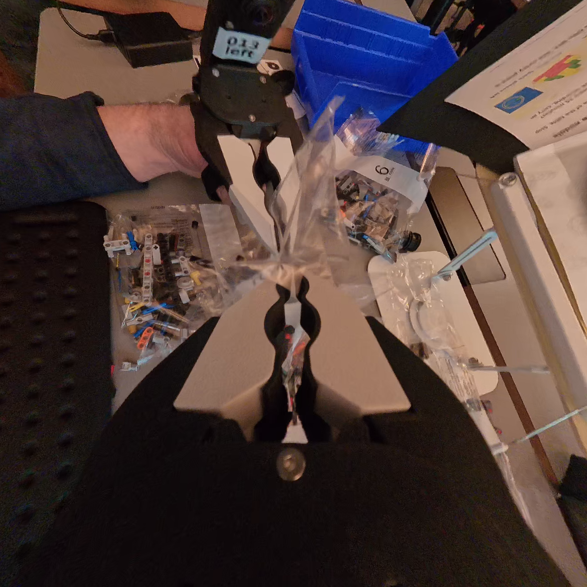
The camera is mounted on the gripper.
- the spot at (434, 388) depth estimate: 7 cm
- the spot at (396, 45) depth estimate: 48 cm
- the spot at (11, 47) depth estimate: 116 cm
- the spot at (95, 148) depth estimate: 24 cm
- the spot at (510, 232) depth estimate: 22 cm
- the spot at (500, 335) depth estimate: 40 cm
